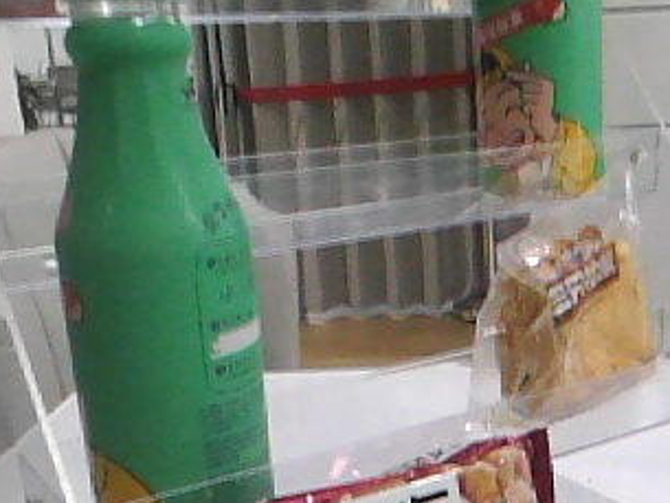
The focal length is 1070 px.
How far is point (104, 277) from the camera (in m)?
0.36
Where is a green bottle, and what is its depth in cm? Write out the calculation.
Position in the image: (150, 233)
Opposite edges: (57, 256), (246, 229)
Apparent size = √((246 − 57)² + (256 − 229)²) = 191 px
True size ≈ 6.3 cm
Distance from the camera = focal length × true size ÷ apparent size = 1070 × 6.3 ÷ 191 = 35.3 cm
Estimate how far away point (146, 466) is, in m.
0.37
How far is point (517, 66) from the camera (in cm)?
53.3
